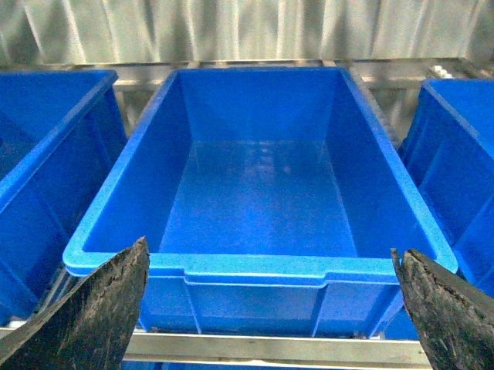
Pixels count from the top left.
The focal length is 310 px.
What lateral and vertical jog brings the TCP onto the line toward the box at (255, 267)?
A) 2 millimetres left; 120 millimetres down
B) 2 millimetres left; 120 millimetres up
A

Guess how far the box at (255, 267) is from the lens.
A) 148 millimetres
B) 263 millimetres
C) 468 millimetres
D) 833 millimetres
B

